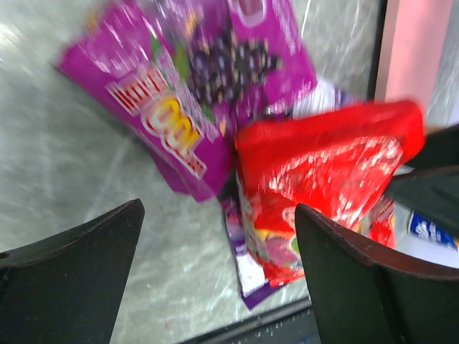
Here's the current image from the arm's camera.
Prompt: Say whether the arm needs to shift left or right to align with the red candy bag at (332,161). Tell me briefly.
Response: Hmm, right.

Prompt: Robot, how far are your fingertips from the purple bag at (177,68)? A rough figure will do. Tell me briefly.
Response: About 86 millimeters straight-line.

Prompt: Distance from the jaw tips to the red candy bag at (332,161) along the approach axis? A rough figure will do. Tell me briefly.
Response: 42 millimeters from the fingertips.

